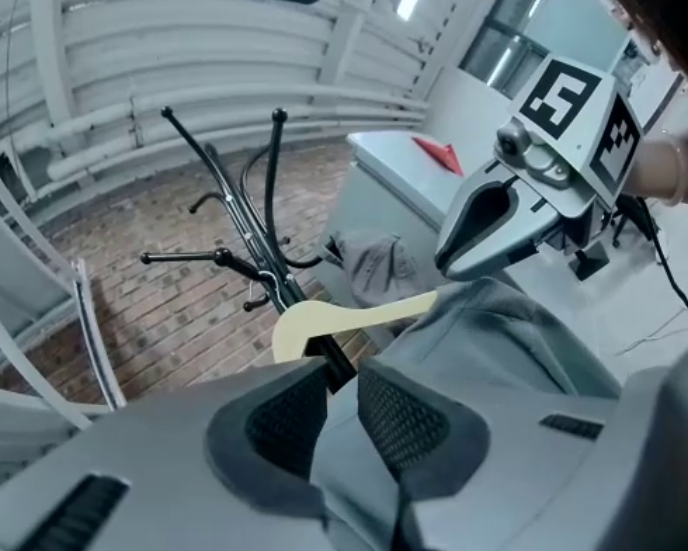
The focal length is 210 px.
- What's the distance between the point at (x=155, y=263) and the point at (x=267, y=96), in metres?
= 1.19
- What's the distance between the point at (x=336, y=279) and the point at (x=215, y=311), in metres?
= 0.46
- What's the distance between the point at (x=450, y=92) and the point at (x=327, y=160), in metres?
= 2.55
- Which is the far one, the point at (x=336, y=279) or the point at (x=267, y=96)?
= point at (x=267, y=96)
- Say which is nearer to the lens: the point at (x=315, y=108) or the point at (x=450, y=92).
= point at (x=315, y=108)
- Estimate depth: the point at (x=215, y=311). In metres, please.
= 0.71
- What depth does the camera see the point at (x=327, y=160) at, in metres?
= 1.48
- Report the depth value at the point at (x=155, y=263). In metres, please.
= 0.69
